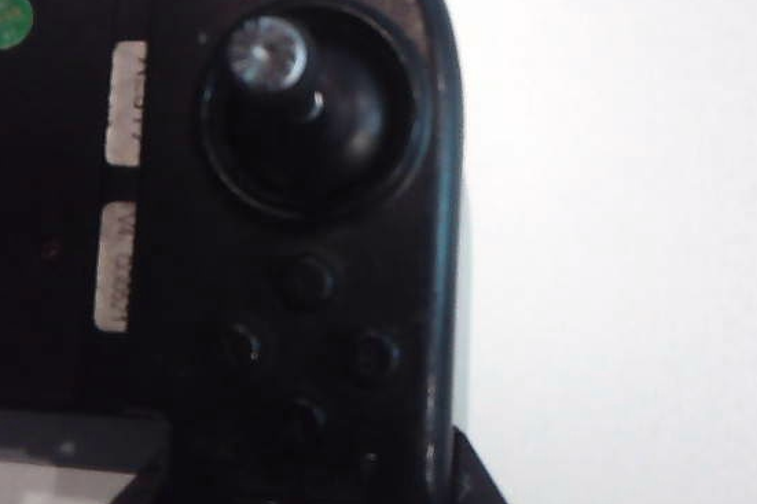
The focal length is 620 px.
[request] wrist cam says up or down from the tool axis for the remote near (198, 113)?
[reply] For pointing at the remote near (198, 113), the required shift in the wrist image is up.
[request] The remote near (198, 113) left of the gripper? Answer yes or no.
[reply] Yes
